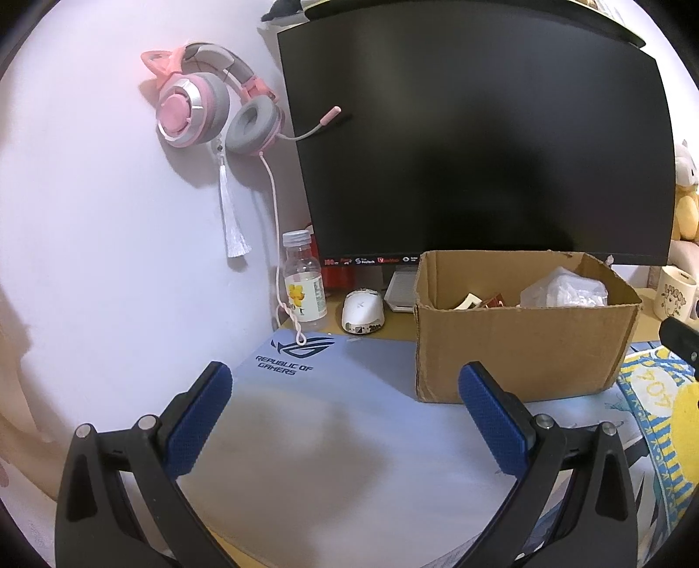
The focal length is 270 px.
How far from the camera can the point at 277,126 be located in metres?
0.323

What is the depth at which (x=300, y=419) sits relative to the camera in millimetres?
237

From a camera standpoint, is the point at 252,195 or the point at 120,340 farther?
the point at 252,195

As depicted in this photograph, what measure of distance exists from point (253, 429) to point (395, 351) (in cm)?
18.9

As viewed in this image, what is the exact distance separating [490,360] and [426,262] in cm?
15.8

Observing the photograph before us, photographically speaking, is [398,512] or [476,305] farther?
[476,305]

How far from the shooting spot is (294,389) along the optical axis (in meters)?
0.280

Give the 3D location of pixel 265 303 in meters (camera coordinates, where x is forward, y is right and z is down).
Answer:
(0.450, -0.138, 0.028)

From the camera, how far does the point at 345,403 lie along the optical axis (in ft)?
0.827

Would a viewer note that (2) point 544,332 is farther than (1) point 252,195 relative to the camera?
No

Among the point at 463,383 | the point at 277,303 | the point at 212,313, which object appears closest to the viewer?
the point at 463,383

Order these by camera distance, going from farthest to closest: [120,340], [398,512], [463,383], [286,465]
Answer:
[120,340], [286,465], [398,512], [463,383]

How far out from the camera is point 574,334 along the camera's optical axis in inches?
6.03

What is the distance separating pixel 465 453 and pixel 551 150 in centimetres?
33.8

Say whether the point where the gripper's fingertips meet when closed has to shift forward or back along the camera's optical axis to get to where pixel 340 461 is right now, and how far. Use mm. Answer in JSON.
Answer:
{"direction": "forward", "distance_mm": 56}

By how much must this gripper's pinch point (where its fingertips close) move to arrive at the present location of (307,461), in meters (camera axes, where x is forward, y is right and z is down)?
(0.059, -0.032, 0.111)

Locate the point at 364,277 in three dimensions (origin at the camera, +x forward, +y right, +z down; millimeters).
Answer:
(538, 38, -18)

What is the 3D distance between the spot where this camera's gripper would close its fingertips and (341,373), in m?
0.179

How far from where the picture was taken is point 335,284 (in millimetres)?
514

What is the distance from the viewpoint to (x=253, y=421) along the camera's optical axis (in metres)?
0.238

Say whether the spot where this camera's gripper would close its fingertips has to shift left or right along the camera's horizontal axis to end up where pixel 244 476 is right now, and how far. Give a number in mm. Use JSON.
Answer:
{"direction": "left", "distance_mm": 85}

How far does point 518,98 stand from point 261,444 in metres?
0.459

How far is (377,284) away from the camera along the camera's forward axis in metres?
0.532

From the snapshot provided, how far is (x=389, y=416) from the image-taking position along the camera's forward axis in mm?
226

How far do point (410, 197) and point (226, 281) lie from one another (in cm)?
28.1

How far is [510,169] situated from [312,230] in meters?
0.285

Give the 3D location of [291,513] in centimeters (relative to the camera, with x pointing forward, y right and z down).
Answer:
(14.2, -4.0, 16.5)
